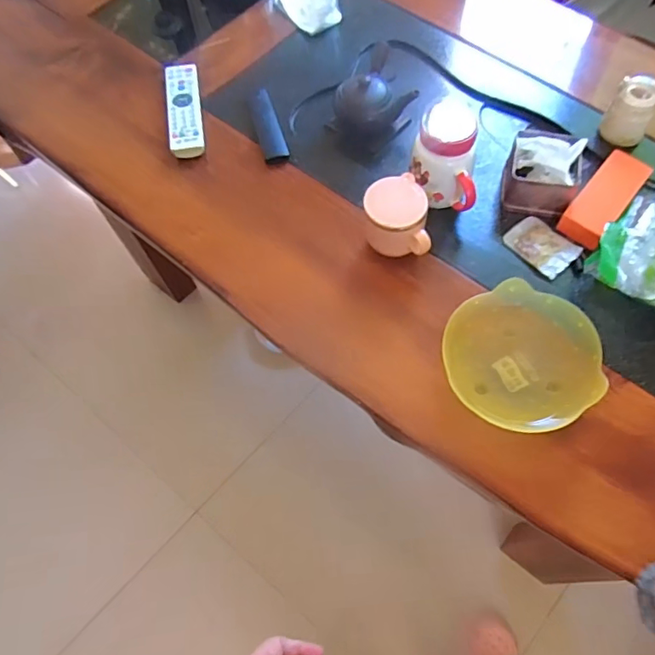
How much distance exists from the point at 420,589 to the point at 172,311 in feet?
3.688

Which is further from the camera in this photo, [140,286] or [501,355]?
[140,286]

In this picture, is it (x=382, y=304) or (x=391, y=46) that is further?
(x=391, y=46)

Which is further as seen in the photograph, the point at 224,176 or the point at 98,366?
the point at 98,366

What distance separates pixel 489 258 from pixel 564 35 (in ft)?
1.988

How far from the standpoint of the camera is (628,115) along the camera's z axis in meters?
0.788

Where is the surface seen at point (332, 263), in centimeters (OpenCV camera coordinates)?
(0.9, -8.6, 74.8)

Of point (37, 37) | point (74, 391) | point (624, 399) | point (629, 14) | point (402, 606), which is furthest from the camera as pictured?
point (74, 391)

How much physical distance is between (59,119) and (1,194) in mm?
1275

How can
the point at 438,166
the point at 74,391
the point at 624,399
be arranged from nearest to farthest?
the point at 624,399, the point at 438,166, the point at 74,391

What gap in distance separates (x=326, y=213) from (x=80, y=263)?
1.717m

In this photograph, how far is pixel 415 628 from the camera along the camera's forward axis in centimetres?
111.0

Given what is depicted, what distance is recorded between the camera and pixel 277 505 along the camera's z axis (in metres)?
1.256

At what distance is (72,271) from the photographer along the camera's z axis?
7.193ft

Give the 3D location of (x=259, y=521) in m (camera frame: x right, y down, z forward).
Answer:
(-0.160, 0.471, 1.236)

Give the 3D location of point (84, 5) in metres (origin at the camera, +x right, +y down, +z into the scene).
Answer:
(-0.457, -0.608, 1.120)

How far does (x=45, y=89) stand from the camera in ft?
3.126

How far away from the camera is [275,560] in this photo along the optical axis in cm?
115.9

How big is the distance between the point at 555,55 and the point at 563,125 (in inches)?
10.60

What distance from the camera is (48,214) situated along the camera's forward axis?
2.108m

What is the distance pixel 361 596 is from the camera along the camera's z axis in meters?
1.137

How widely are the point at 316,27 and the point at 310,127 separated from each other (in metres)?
0.215

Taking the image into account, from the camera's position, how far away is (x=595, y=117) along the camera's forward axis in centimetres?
84.3
